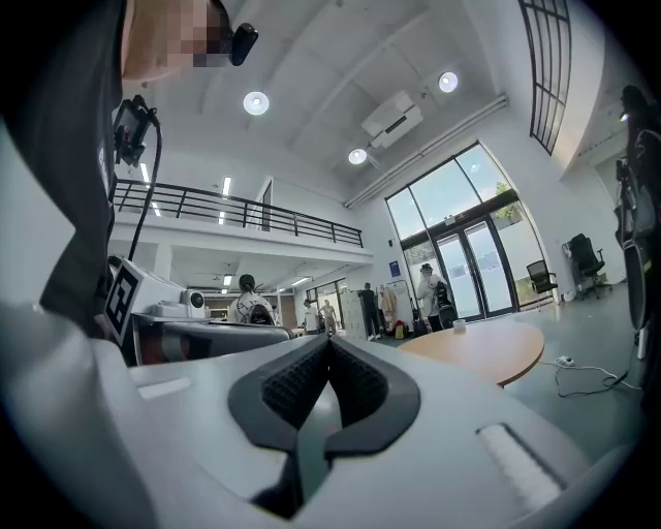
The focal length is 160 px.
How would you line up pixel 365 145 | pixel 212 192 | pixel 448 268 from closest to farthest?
1. pixel 212 192
2. pixel 448 268
3. pixel 365 145

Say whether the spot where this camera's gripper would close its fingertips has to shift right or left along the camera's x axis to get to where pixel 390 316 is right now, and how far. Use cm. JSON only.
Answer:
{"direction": "right", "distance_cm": 185.6}

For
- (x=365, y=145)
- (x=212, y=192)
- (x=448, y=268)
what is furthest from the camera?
(x=365, y=145)

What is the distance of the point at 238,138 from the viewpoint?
3.86 metres

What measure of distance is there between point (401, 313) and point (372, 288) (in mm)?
1368

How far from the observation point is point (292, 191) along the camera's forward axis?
4.83 m

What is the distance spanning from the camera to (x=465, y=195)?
3.48 metres

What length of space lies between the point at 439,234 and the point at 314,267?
4.22 metres

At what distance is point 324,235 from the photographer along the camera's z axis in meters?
5.01

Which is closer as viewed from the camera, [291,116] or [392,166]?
[291,116]

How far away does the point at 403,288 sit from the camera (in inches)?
173.41

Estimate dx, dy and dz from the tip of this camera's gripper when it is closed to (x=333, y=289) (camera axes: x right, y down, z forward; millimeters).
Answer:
(173, 1364, 7106)

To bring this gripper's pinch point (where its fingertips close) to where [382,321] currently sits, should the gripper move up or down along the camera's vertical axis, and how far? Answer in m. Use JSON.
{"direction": "down", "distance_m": 1.993}

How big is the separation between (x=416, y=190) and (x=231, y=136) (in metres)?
6.39

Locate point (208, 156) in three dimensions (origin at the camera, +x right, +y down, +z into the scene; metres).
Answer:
(-4.141, -3.518, 3.949)

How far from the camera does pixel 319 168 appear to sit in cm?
568.1

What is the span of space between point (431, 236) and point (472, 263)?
1451mm

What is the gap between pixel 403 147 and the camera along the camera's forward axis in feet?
14.35

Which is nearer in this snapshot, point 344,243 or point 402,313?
point 402,313

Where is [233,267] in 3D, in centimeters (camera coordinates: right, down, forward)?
(-271.9, 21.5, 404.2)

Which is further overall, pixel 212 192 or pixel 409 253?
pixel 409 253

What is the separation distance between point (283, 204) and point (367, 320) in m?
4.57

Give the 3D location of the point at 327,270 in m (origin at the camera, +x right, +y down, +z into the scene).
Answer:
(-0.066, 0.437, 6.381)

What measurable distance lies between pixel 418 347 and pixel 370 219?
532.8cm

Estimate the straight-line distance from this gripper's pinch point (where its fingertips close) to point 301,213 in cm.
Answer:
458.4

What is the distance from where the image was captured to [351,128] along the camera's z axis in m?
4.16

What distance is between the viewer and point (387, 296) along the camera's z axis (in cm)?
451.0
